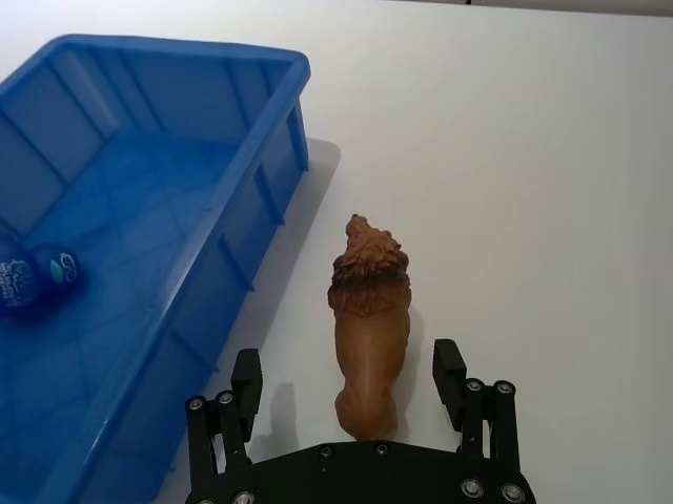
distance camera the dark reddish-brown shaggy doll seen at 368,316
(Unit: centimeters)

The dark reddish-brown shaggy doll seen at 368,316 sits about 16.0 cm away.

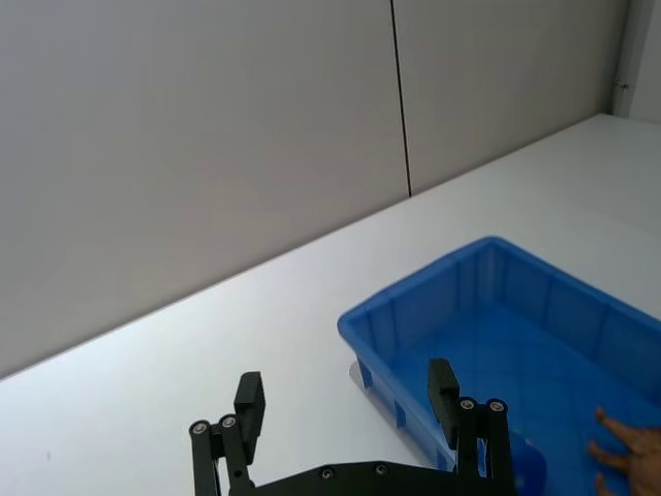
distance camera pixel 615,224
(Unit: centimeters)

Pixel 615,224 sits about 47.6 cm away.

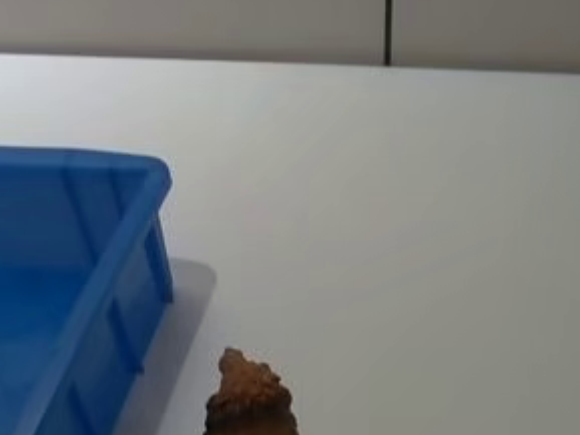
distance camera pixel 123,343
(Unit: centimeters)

Pixel 123,343 sits about 33.7 cm away.

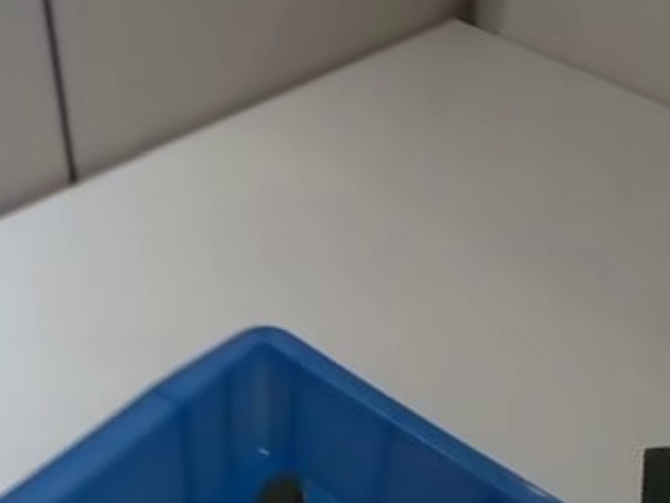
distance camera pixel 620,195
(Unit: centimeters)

Pixel 620,195 sits about 57.8 cm away.

